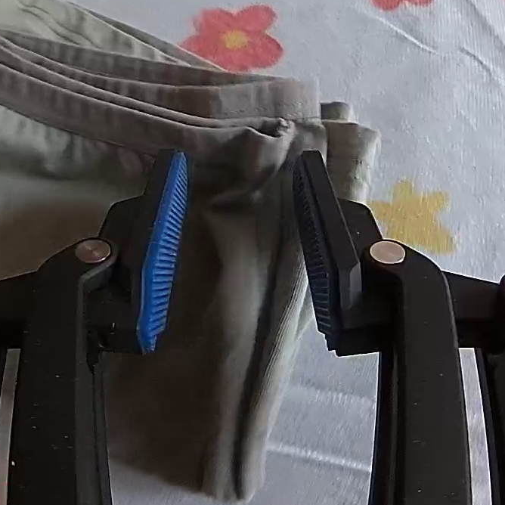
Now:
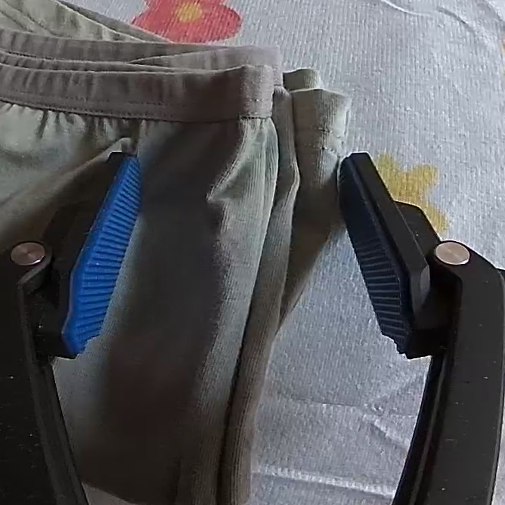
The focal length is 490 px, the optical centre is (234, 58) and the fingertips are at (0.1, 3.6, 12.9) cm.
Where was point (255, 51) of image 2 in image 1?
[296, 84]
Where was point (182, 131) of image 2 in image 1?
[226, 156]
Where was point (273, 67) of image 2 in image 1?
[311, 100]
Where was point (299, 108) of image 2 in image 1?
[333, 138]
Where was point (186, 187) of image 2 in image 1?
[227, 197]
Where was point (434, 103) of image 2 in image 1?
[451, 137]
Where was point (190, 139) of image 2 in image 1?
[233, 163]
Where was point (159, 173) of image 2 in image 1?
[202, 193]
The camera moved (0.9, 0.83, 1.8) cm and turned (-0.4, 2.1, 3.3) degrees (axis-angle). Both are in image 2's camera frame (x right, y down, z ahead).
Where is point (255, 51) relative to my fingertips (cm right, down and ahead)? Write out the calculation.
In image 1: (296, 84)
Lens distortion: small
Without the rotation = (296, 84) rotated by (0.4, -2.1, -3.3) degrees = (279, 77)
Disparity in y = 77 - 51 = 26 px
Pixels from centre = 77 - 58 = 19 px
Depth = (focal length × move down - pixels from centre × move ahead) / disparity = (490 × 0.83 - 19 × 1.8) / 26 = (406.7 - 34.2) / 26 = 372.5 / 26 = 14.3 cm
Right of the camera = (x - centre x) × depth / focal length = (255 - 234) × 14.3 / 490 = 0.6 cm
Down from the camera = (y - centre y) × depth / focal length = (51 - 58) × 14.3 / 490 = -0.2 cm
From the fingertips = (right, down, depth) - fingertips = (0.6, -0.2, 14.3) - (0.1, 3.6, 12.9) = (0.5, -3.8, 1.4) cm
Between the fingers? no
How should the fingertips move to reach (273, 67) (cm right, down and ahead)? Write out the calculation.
In image 1: (311, 100)
Lens distortion: small
Without the rotation = (311, 100) rotated by (0.4, -2.1, -3.3) degrees = (295, 92)
Disparity in y = 92 - 67 = 25 px
Pixels from centre = 92 - 58 = 34 px
Depth = (focal length × move down - pixels from centre × move ahead) / disparity = (490 × 0.83 - 34 × 1.8) / 25 = (406.7 - 61.2) / 25 = 345.5 / 25 = 13.8 cm
Right of the camera = (x - centre x) × depth / focal length = (273 - 234) × 13.8 / 490 = 1.1 cm
Down from the camera = (y - centre y) × depth / focal length = (67 - 58) × 13.8 / 490 = 0.3 cm
From the fingertips = (right, down, depth) - fingertips = (1.1, 0.3, 13.8) - (0.1, 3.6, 12.9) = (1.0, -3.3, 0.9) cm
Between the fingers? no
